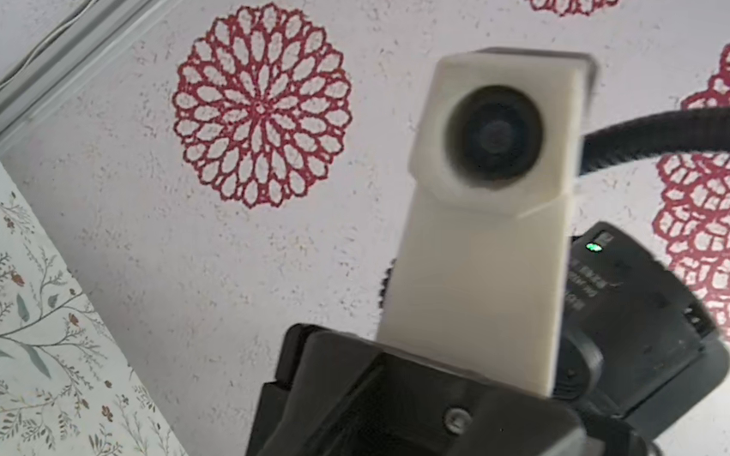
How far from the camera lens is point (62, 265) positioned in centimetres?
59.8

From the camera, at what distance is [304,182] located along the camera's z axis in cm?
69.1

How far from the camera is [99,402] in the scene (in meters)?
0.515

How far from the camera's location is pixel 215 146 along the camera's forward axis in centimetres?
68.5

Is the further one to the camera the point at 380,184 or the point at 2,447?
the point at 380,184

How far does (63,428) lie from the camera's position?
1.456 ft

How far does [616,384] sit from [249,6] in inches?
23.17

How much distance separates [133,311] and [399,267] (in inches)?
23.67

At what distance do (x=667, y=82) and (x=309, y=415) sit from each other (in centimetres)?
67.9

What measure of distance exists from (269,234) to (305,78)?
0.557 ft

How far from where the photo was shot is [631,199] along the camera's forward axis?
70.3 cm

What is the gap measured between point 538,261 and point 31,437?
41.4 cm

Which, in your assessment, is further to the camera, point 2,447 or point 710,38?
point 710,38

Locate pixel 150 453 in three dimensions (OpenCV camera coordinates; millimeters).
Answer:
(-225, 220, 551)

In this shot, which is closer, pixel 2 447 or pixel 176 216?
pixel 2 447

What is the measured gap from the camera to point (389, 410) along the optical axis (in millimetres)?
155

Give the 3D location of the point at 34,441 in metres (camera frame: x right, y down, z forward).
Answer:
(-0.261, 0.156, 0.401)

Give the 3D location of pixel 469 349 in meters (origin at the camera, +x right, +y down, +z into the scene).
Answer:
(0.029, 0.034, 0.172)

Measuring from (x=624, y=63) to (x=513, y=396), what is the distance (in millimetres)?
628

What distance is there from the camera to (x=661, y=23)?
697 millimetres

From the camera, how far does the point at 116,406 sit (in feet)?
1.767
